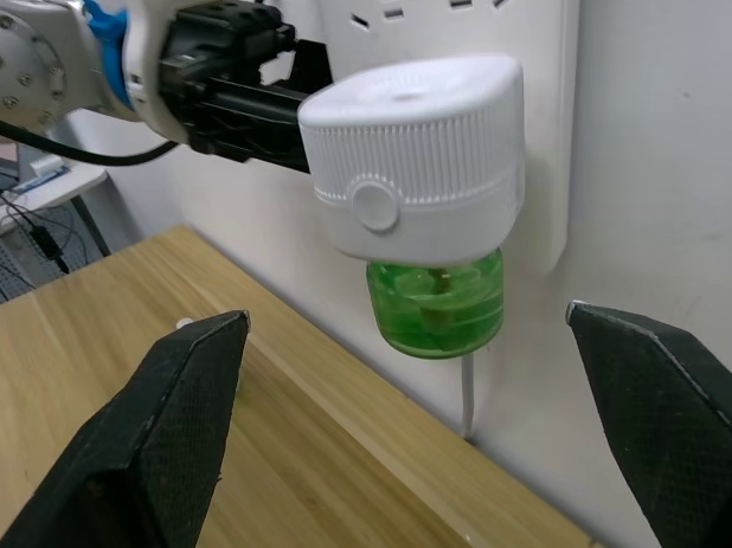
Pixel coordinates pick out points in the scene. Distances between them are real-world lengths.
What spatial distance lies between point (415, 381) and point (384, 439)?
0.054 metres

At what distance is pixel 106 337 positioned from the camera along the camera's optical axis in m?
0.462

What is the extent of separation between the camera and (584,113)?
6.51 inches

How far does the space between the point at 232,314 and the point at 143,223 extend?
87.6 cm

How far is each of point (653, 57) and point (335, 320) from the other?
0.327 meters

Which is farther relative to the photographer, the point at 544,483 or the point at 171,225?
the point at 171,225

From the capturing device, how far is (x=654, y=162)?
0.519 feet

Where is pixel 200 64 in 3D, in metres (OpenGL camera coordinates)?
(-0.062, 0.079, -0.173)

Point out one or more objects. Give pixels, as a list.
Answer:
- green bottle [437,303]

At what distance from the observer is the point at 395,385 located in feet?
1.293

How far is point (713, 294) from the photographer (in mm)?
166

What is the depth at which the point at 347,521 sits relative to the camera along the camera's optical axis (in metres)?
0.294

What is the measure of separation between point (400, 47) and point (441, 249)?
0.333 ft

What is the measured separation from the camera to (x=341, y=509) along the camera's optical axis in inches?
11.82

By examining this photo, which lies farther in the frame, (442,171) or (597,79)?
(597,79)

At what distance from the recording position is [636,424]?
0.077m

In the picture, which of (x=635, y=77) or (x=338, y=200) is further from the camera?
(x=635, y=77)

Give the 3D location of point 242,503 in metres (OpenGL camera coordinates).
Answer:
(-0.084, -0.156, -0.311)
